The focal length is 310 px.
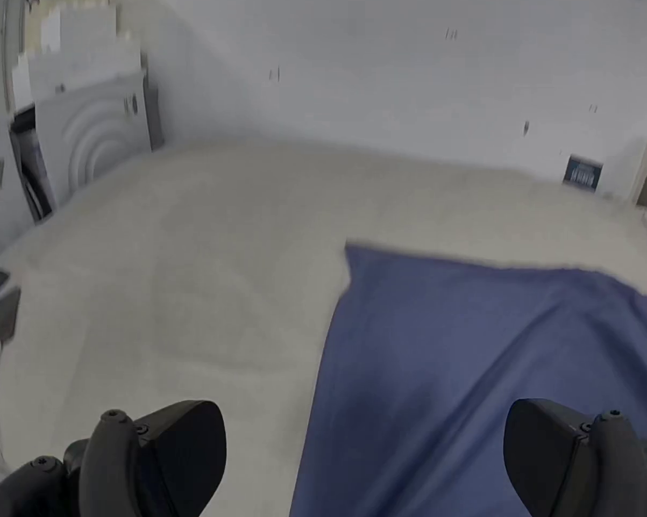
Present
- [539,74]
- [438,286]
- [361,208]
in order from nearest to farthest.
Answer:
[438,286], [361,208], [539,74]

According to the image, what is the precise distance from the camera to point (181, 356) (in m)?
0.34

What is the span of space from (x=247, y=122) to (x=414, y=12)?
785 mm

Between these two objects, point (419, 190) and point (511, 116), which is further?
point (511, 116)

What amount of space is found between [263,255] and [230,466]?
1.090 ft

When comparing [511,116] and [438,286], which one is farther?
[511,116]

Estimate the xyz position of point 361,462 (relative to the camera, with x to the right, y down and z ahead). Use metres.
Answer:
(0.030, 0.193, 0.245)

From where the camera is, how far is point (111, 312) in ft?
1.30

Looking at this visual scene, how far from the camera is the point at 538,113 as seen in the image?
85.0 centimetres

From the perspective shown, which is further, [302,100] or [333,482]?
[302,100]

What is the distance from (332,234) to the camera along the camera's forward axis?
0.55 meters

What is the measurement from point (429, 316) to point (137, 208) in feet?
2.24

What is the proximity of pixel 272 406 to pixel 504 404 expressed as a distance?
255 millimetres

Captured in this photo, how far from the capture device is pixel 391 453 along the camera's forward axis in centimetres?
25.0

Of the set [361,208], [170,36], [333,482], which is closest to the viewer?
[333,482]

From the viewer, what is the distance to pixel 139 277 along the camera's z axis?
1.509ft

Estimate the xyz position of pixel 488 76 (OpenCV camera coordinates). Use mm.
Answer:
(560, -657, 844)

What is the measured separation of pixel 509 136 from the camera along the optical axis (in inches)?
36.87

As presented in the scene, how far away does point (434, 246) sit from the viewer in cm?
52.6

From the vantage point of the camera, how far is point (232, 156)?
37.25 inches

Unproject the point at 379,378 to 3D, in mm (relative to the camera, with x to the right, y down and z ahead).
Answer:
(60, 136, 321)

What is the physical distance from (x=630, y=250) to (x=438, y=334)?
66.9 cm

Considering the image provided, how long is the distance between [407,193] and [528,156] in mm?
666
